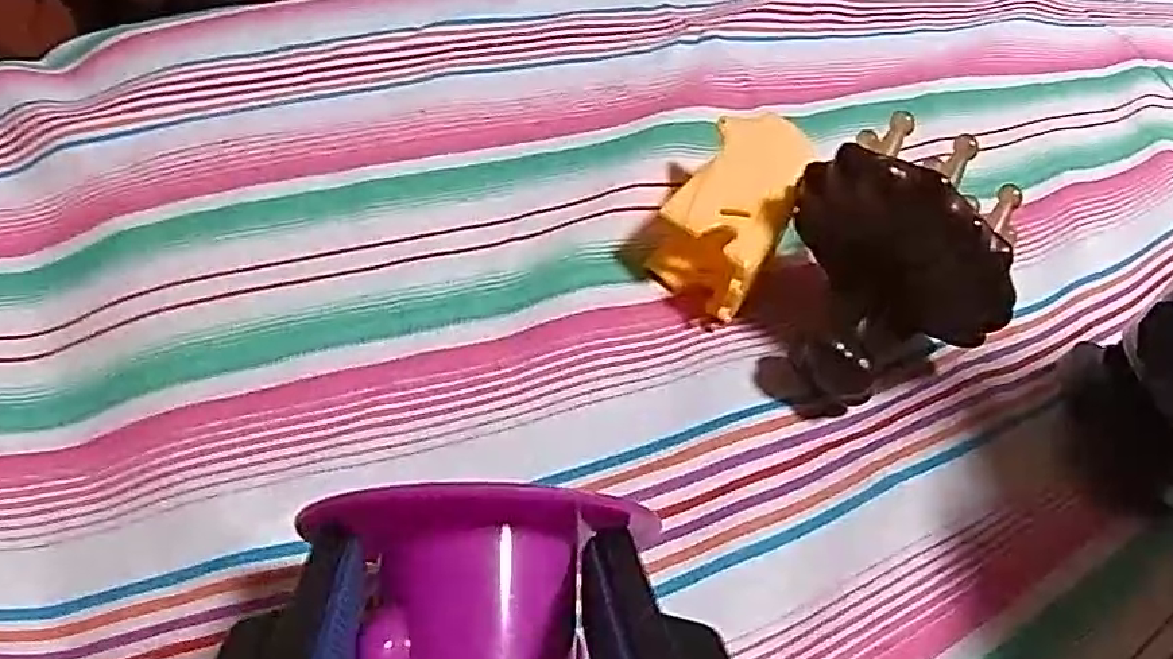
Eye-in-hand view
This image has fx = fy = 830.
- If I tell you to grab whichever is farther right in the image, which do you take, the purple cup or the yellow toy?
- The yellow toy
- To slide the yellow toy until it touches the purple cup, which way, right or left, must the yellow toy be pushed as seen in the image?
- Left
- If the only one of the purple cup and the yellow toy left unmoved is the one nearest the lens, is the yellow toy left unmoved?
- No
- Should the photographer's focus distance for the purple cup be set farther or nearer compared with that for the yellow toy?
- Nearer
